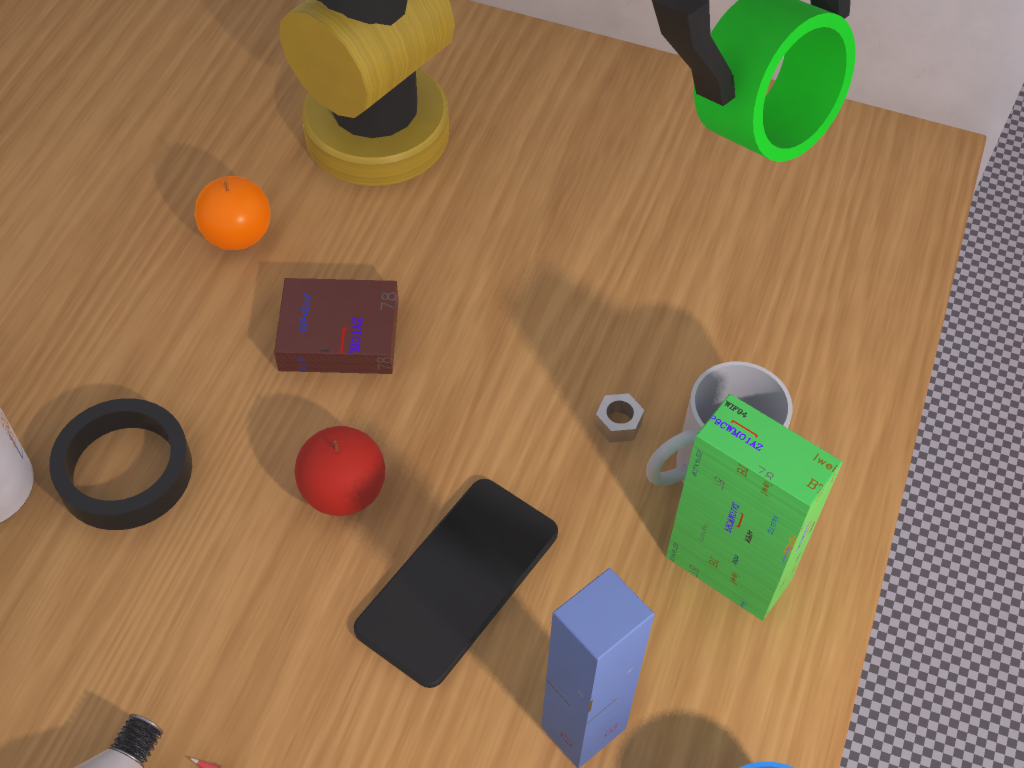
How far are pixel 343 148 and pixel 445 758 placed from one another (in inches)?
20.55

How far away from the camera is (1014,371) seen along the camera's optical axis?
7.306 ft

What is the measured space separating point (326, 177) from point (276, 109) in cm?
9.5

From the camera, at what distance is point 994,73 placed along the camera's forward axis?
1.164 m

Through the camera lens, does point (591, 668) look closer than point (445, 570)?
Yes

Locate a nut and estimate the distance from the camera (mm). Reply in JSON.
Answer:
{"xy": [623, 407], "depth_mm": 1044}

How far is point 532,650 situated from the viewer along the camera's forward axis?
0.942 meters

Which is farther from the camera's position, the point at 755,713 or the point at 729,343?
the point at 729,343

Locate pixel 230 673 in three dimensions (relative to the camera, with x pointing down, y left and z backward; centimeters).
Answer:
(19.8, 19.2, -92.9)

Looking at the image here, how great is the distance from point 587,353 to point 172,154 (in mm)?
413

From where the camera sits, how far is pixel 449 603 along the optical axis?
3.122ft

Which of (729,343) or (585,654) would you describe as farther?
(729,343)

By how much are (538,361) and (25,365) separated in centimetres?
40.2

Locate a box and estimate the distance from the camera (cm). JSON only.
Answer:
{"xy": [337, 326], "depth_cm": 105.8}

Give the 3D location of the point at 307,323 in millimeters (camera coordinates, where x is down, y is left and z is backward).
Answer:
(-47, 159, -1059)

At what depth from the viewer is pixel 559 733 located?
34.80 inches

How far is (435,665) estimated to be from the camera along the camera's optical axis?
0.926 meters

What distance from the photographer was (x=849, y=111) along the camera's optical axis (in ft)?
4.047

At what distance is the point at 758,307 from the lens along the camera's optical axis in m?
1.109
